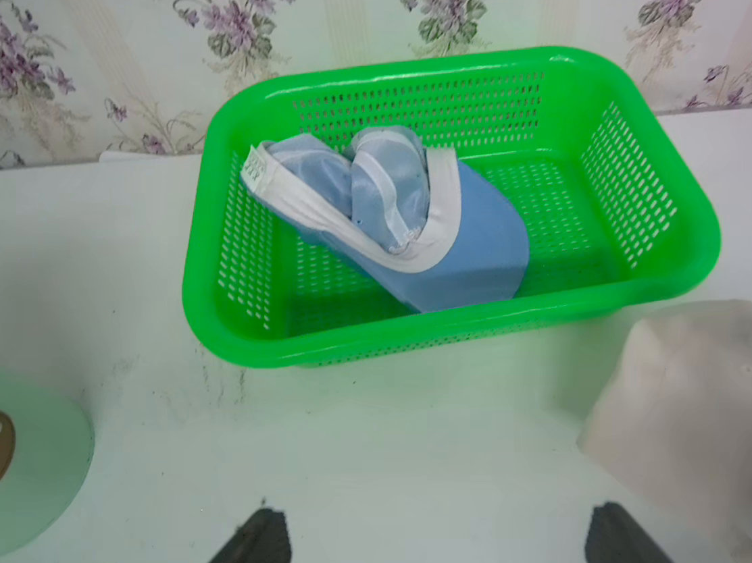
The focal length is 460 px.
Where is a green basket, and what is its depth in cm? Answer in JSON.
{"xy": [706, 221], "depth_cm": 32.6}
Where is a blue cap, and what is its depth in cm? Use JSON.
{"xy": [432, 234], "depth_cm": 41.8}
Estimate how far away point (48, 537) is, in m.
0.31
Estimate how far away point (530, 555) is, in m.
0.30
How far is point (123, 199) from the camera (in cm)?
46.9
